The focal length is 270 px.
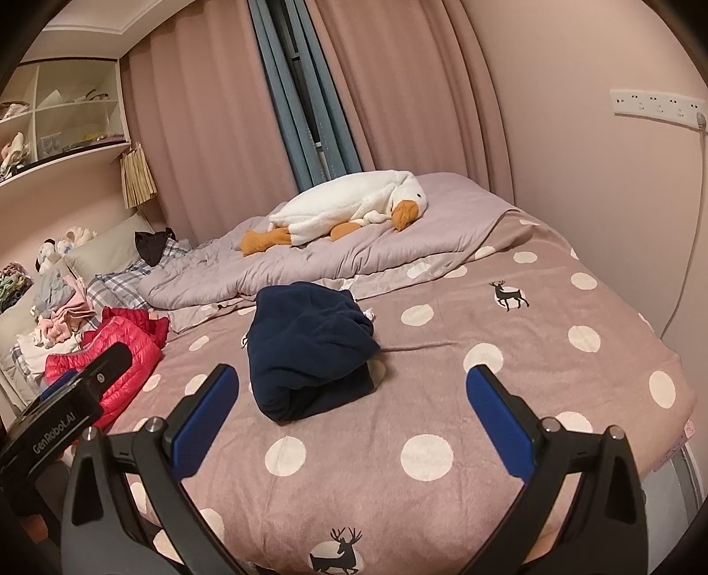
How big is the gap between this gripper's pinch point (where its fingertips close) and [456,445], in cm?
25.2

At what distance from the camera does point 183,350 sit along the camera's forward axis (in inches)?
25.78

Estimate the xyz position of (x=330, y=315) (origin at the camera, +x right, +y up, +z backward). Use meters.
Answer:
(-0.039, -0.040, -0.413)

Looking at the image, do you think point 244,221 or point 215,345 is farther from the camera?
point 244,221

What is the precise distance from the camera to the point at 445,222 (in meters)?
0.80

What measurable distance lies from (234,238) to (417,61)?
54.95 inches

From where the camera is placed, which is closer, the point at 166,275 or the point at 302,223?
the point at 302,223

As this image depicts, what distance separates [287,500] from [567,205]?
1.37m

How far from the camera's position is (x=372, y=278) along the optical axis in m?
0.72

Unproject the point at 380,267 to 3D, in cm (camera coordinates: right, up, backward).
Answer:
(6.8, 5.9, -73.3)

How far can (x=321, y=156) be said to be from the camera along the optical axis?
1399 mm

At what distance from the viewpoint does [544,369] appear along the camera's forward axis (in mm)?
325

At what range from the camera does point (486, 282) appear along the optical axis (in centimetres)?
55.5

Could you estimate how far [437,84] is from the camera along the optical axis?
1109 millimetres

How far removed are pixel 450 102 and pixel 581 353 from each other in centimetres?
140.8

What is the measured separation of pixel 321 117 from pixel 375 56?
47.5 centimetres

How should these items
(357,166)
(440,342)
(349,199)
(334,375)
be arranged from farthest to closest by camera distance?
(357,166) → (349,199) → (440,342) → (334,375)

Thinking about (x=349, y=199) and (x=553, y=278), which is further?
(x=349, y=199)

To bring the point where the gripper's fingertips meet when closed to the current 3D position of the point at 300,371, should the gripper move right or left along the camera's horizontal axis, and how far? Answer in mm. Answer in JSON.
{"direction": "left", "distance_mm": 75}

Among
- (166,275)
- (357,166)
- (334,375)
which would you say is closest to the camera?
(334,375)

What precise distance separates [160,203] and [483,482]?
2.11 metres

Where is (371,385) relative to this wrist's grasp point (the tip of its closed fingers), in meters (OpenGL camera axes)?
(0.022, -0.109, -0.264)

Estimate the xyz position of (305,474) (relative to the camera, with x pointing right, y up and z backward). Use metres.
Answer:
(-0.065, -0.244, -0.293)

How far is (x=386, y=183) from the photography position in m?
0.93

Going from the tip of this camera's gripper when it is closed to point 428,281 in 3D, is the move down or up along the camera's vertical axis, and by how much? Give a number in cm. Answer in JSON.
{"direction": "up", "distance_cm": 5.5}

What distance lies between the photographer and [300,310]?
447mm

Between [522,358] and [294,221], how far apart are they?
31.74 inches
